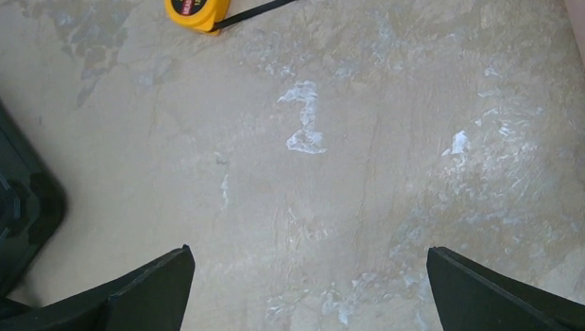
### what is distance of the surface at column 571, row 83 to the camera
About 25.0 centimetres

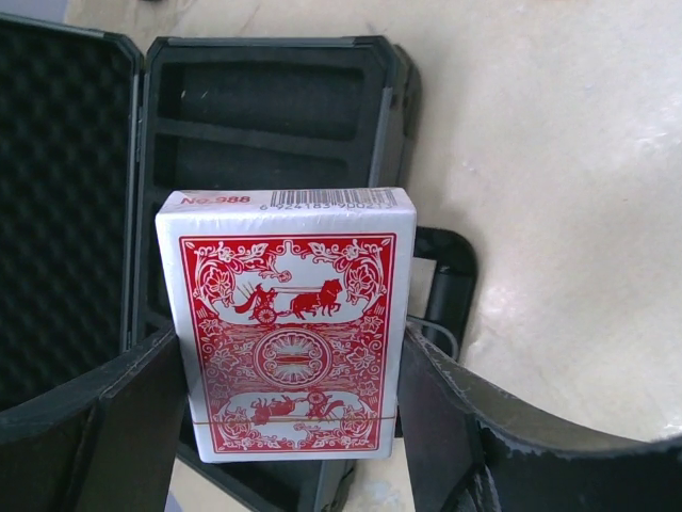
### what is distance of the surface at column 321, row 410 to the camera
About 14.1 centimetres

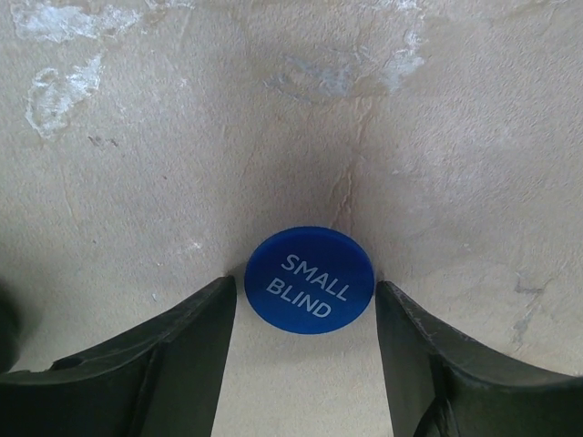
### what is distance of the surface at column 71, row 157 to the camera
About 13.2 centimetres

